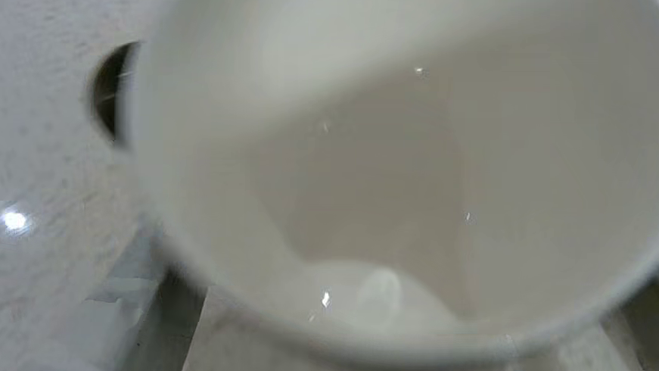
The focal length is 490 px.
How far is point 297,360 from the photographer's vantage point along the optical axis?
162 mm

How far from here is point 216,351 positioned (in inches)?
6.59

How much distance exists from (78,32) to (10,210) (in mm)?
94

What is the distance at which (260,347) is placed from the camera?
0.166 m

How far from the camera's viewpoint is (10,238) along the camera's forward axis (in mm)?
199

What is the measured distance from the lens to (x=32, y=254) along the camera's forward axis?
0.639 feet

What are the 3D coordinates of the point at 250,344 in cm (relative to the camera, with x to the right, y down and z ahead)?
(-2.7, 5.5, 16.7)

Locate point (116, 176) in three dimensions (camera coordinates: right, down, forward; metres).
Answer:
(-0.087, -0.003, 0.206)

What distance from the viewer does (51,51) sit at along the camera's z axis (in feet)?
0.801

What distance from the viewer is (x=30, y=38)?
0.249m

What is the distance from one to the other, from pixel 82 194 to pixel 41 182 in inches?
0.81

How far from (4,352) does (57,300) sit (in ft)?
0.081

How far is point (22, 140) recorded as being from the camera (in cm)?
22.1
